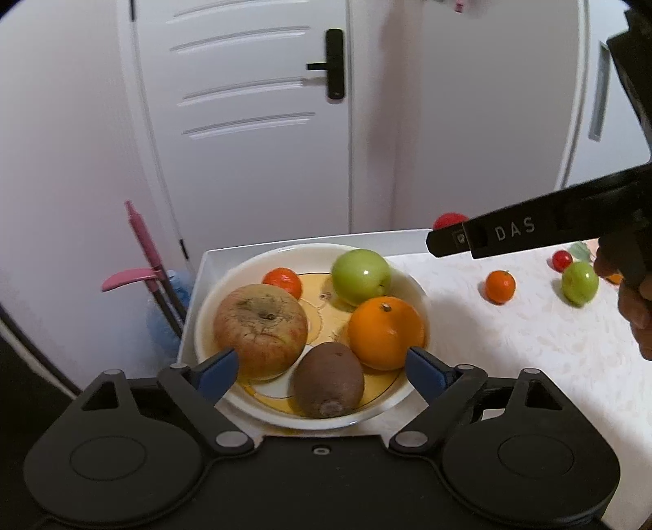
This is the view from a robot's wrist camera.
Q: What's the camera depth reading for the brown kiwi at column 329, row 378?
Options: 19.0cm | 29.1cm
A: 19.0cm
Q: Wider than 2cm? I mean the brown kiwi at column 329, row 378.
Options: No | Yes
A: Yes
Q: How far off is the white bowl at column 316, row 256 from whoever took this picture?
Options: 32.1cm | 121.9cm | 16.5cm | 62.6cm
A: 32.1cm
Q: What is the depth value of the green apple at column 361, row 274?
Options: 12.2cm | 26.1cm
A: 26.1cm
